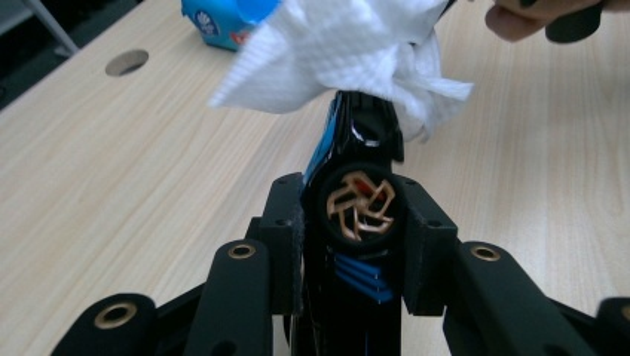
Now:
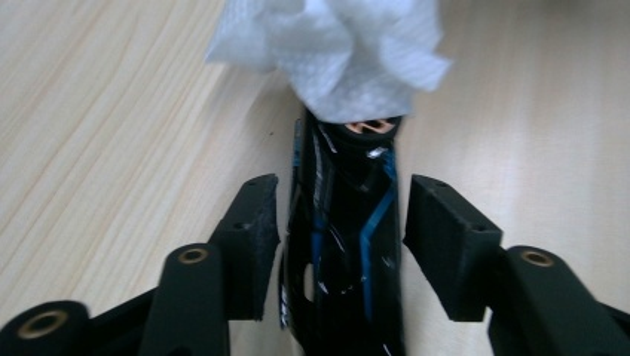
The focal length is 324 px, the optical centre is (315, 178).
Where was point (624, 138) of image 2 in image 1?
[566, 219]
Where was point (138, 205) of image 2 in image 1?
[190, 254]
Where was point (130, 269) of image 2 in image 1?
hidden
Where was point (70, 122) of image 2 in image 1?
[145, 190]
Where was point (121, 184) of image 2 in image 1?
[178, 238]
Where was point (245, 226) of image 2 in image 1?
on the gripper
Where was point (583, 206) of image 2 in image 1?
[536, 271]
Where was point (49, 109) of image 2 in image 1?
[131, 180]
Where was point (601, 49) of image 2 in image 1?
[545, 153]
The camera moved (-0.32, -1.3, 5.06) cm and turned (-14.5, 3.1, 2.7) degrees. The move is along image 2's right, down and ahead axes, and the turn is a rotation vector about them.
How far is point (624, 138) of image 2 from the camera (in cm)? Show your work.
Same point in image 1: (566, 219)
Lens distortion: small
Without the rotation = (566, 219) rotated by (14.5, -3.1, -2.7) degrees = (540, 125)
Disparity in x = 540 - 624 = -84 px
Pixels from centre = 540 - 315 = 225 px
Depth = (focal length * move right - pixels from centre * move ahead) / disparity = (324 * (-0.32) - 225 * 5.06) / (-84) = (-103.68 - 1138.5) / (-84) = -1242.18 / (-84) = 14.8 cm
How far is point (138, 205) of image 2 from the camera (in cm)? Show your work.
Same point in image 1: (190, 254)
Lens distortion: small
Without the rotation = (190, 254) rotated by (14.5, -3.1, -2.7) degrees = (175, 178)
Disparity in x = 175 - 138 = 37 px
Pixels from centre = 175 - 315 = -140 px
Depth = (focal length * move right - pixels from centre * move ahead) / disparity = (324 * (-0.32) - (-140) * 5.06) / 37 = (-103.68 - (-708.4)) / 37 = 604.72 / 37 = 16.3 cm
